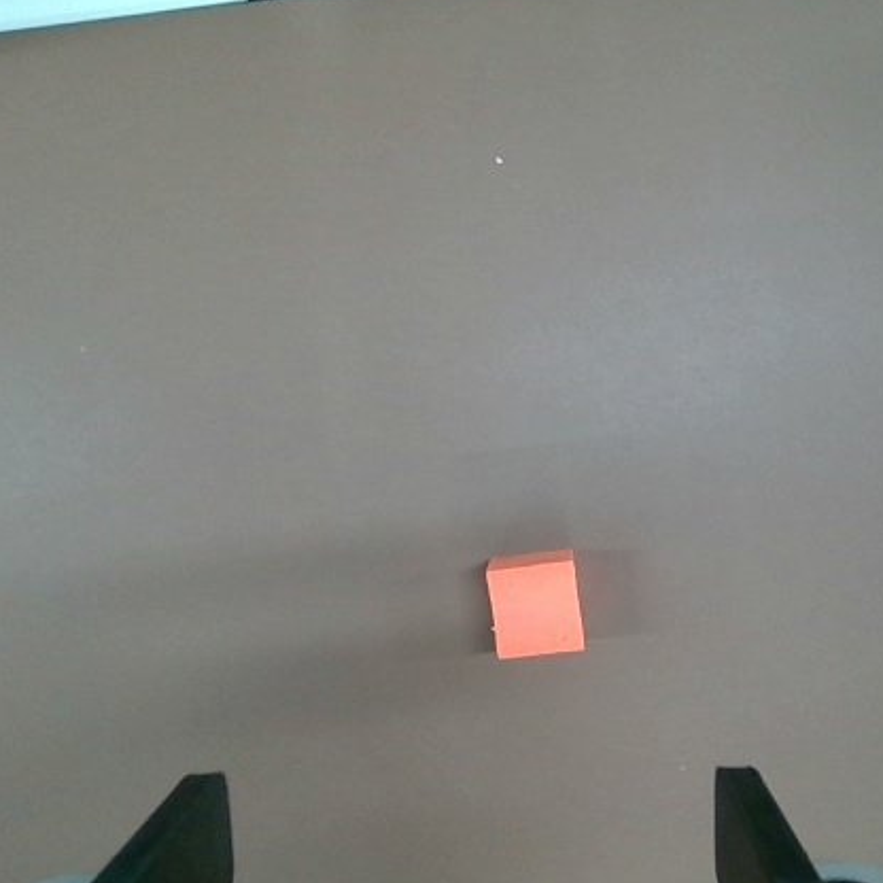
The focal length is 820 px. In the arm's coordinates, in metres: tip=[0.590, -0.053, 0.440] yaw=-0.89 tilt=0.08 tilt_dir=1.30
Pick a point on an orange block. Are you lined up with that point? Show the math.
Orange block: pixel (535, 603)
Going straight down, the gripper lands at: (535, 535)
Error right in the picture ~ 0.001 m
Error up in the picture ~ -0.040 m
Picture right, in the arm's axes = (cos(yaw), sin(yaw)) = (cos(-0.89), sin(-0.89)) = (0.629, -0.777)
Picture up, in the arm's axes = (-sin(yaw), cos(yaw)) = (0.777, 0.629)
Move = error right * picture right + error up * picture up = 0.001 * (0.629, -0.777) + (-0.040) * (0.777, 0.629) = (-0.030, -0.026) m
New position = tip + move = (0.590, -0.053) + (-0.030, -0.026) = (0.560, -0.079) m
Distance to move = sqrt((-0.030)**2 + (-0.026)**2) = 0.040 m
Lined up (within 0.02 m)? 0.040 >= 0.02, so no
